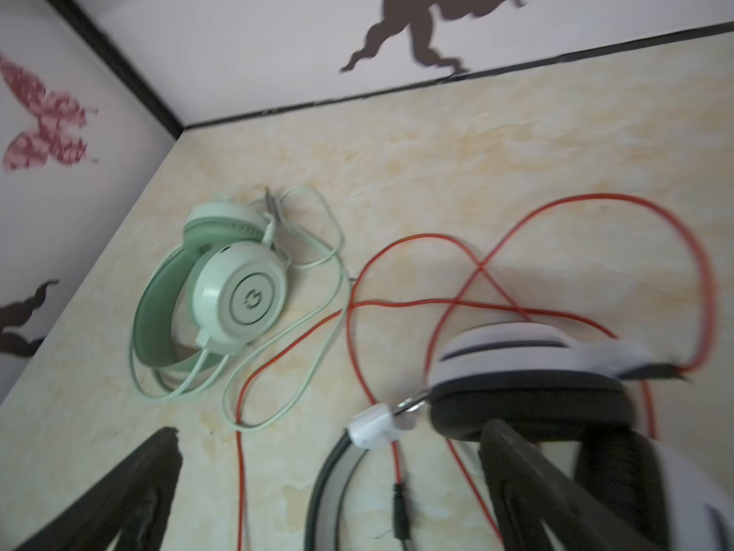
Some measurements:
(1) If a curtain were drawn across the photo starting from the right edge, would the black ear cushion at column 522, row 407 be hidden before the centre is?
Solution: yes
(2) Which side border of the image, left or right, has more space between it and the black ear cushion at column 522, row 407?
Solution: left
